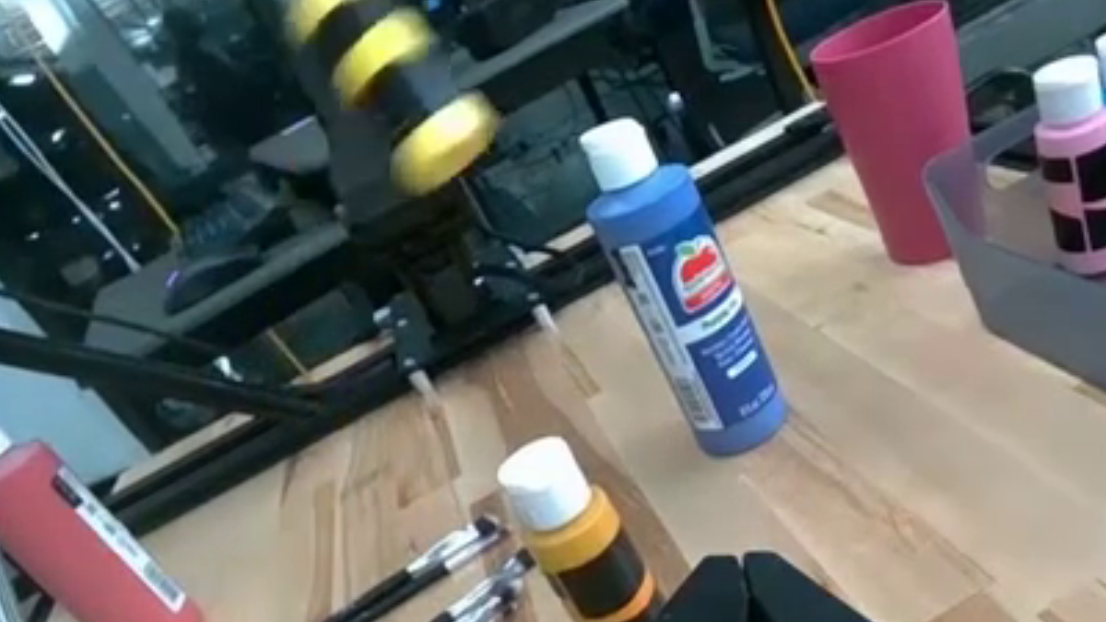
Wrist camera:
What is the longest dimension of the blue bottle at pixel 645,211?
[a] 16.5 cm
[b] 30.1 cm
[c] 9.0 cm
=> a
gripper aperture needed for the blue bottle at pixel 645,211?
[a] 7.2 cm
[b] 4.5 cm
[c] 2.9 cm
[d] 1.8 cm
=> b
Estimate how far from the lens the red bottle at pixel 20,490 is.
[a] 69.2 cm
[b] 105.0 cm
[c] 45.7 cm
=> c
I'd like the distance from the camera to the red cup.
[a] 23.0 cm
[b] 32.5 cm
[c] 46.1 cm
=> c
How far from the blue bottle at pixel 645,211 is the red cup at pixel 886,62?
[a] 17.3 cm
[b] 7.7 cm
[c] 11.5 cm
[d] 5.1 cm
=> a
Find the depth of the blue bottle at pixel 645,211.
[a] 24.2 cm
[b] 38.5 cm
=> b
